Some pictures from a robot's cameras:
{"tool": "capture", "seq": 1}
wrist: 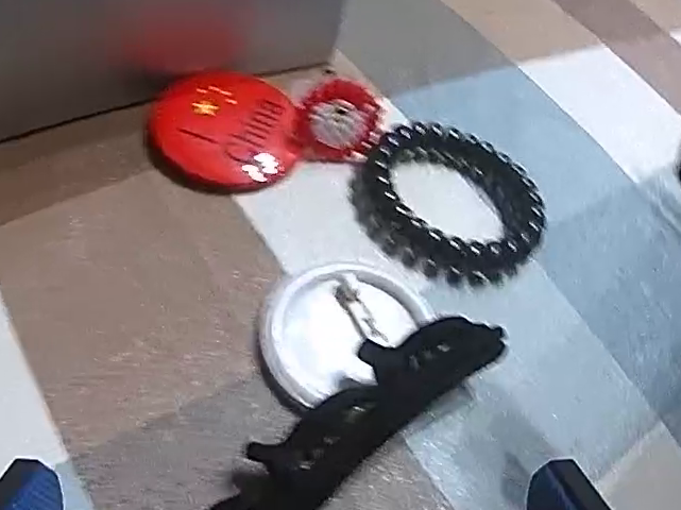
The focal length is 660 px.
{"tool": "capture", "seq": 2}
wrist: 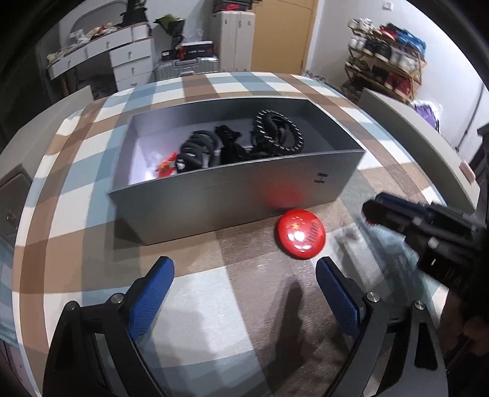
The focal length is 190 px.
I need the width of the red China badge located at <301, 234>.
Somewhere near 4.3cm.
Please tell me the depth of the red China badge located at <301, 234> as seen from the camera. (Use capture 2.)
Approximately 14.2cm.
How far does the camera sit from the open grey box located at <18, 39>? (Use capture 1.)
Roughly 14.3cm.
